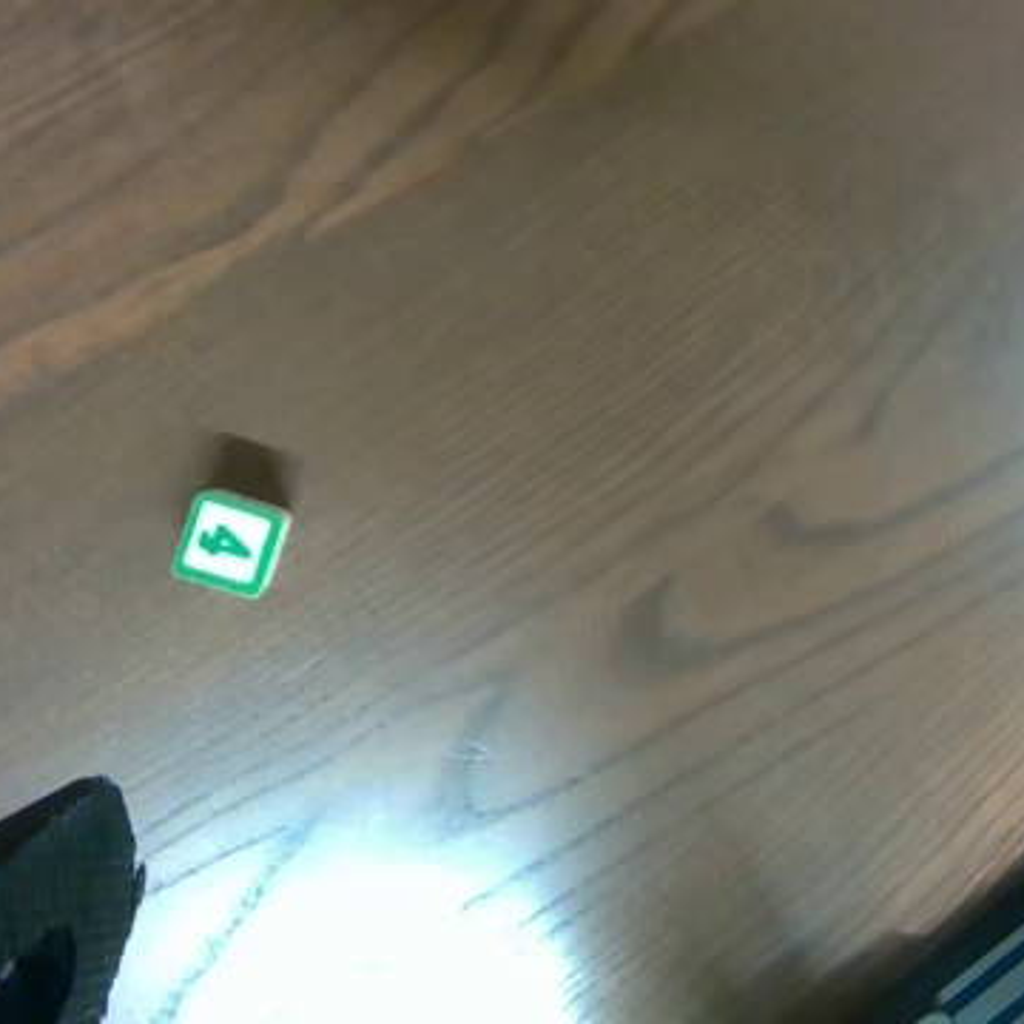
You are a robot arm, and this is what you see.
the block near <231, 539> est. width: 3.0 centimeters
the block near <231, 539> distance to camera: 30.7 centimeters
